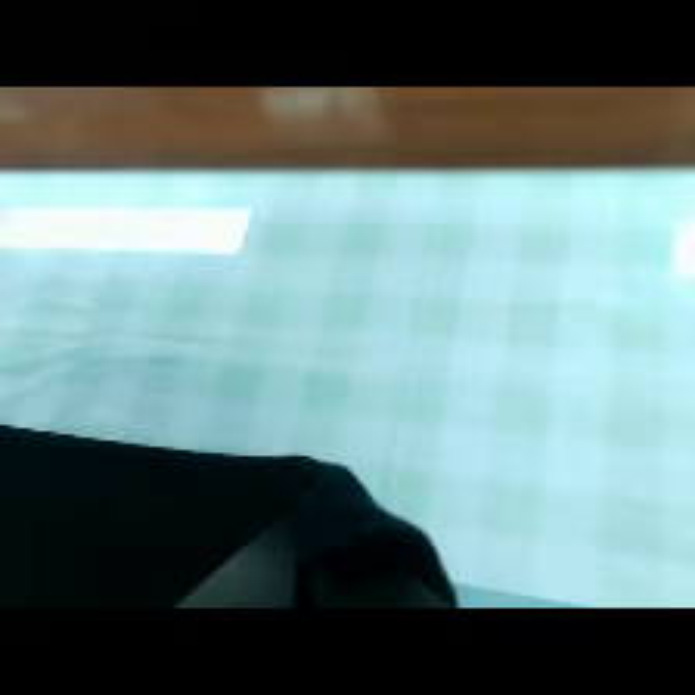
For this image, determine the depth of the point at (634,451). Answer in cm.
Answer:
About 49.4 centimetres
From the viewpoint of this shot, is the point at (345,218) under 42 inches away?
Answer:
Yes
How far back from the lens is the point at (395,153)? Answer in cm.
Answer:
About 65.3 centimetres
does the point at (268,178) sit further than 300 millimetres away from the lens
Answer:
Yes
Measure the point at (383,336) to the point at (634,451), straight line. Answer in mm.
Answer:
About 206 millimetres
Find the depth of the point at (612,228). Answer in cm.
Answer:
About 57.2 centimetres
